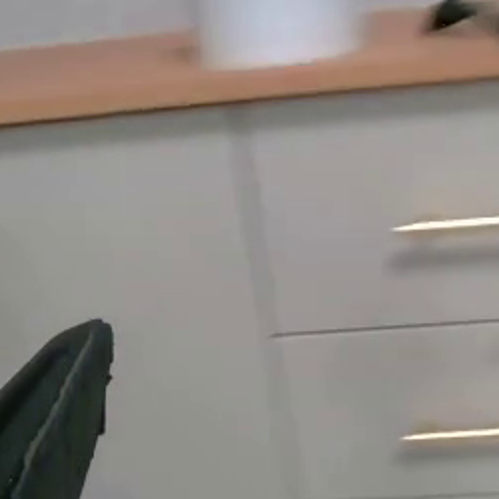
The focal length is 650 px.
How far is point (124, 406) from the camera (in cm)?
70.2
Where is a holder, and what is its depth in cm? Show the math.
Location: (274, 24)
Opposite edges: (198, 31), (360, 31)
Size in pixels = 360 − 198 = 162 px
True size ≈ 13.4 cm
Depth = focal length × true size / size in pixels = 650 × 13.4 / 162 = 53.8 cm
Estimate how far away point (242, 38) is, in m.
0.504
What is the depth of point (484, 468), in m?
0.732
